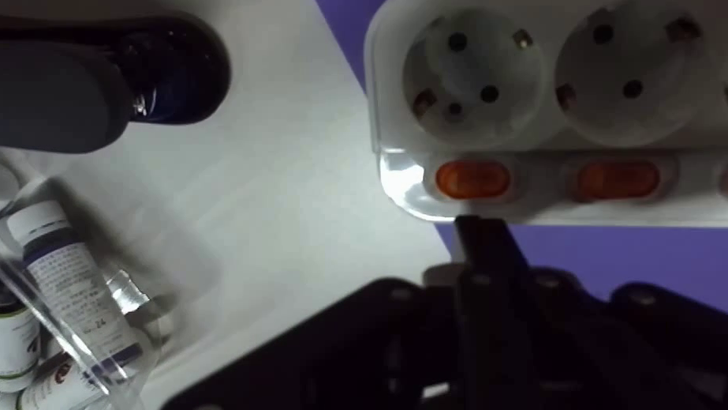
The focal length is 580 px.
The black stapler @ (5, 93) has a depth from the camera of 0.18 metres.
The purple sheet @ (660, 268) appears at a camera distance of 0.22 metres.
The photo places point (99, 272) at a depth of 0.26 metres.
Point (389, 255) sits 0.24 metres from the camera.
Measured from the camera, point (676, 23) is 0.16 metres away.
The direct distance between the purple sheet @ (660, 268) and the black stapler @ (5, 93) works out to 0.23 metres.
Point (244, 24) appears at a camera distance of 0.21 metres.
